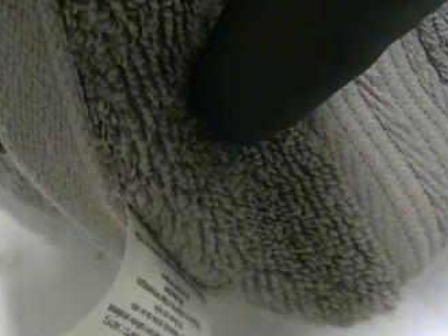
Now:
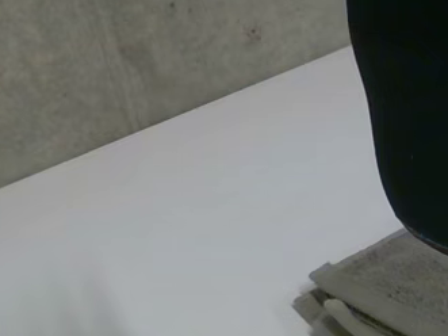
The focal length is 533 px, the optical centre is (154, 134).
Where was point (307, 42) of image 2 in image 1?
out of view
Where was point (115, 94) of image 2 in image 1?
out of view
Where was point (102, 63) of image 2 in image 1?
out of view
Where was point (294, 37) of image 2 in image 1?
out of view
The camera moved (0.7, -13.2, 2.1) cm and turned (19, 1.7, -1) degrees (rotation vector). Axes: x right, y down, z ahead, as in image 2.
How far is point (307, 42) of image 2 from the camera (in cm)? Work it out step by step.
Same point in image 1: out of view, so can't triangulate
Depth by eye ~ 82.4 cm
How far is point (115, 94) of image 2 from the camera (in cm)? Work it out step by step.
Same point in image 1: out of view, so can't triangulate
Depth by eye ~ 73.3 cm
